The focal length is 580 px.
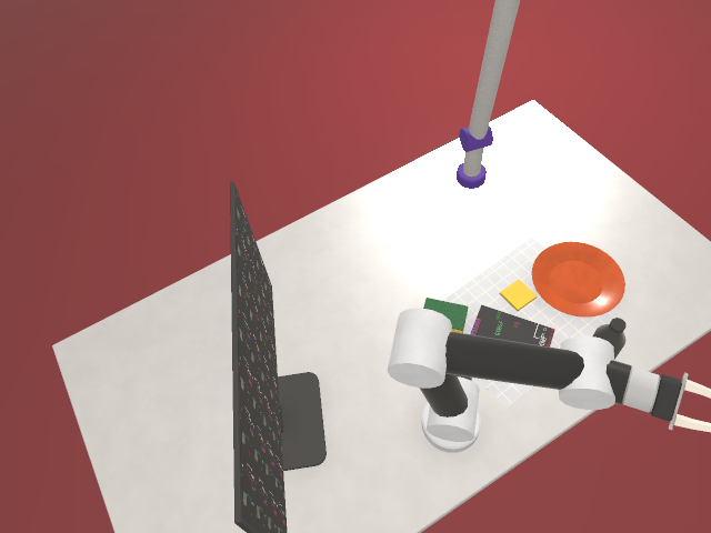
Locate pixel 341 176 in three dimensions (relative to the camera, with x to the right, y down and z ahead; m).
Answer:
(-0.061, -0.397, 2.560)

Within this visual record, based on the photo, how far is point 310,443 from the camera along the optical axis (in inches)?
50.82

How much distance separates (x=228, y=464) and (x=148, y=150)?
6.193ft

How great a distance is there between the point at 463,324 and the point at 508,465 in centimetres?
33.1

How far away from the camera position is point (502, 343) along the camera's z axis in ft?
3.40

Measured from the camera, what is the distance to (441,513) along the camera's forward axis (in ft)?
3.94

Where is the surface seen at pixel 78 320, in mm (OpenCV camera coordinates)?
(-1065, 207, 2243)

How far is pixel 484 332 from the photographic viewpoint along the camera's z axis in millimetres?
1410

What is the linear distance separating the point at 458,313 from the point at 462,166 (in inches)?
19.29

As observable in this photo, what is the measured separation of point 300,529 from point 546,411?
0.59m

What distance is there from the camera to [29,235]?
8.206ft

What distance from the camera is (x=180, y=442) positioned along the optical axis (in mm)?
1325

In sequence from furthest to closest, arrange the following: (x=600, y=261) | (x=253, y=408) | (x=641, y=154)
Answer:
(x=641, y=154) > (x=600, y=261) > (x=253, y=408)

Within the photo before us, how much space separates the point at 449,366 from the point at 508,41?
723 millimetres

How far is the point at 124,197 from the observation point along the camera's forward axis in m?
2.59

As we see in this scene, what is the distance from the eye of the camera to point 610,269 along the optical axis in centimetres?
147.8

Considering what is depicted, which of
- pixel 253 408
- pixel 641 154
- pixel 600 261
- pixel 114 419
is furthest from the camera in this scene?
pixel 641 154

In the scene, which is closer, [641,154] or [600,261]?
[600,261]

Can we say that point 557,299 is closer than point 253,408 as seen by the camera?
No

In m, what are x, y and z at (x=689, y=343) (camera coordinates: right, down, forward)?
(0.783, 0.181, 1.368)

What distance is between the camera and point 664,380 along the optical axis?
3.346ft

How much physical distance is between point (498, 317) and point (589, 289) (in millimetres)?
247

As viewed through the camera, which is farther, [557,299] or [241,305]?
[557,299]
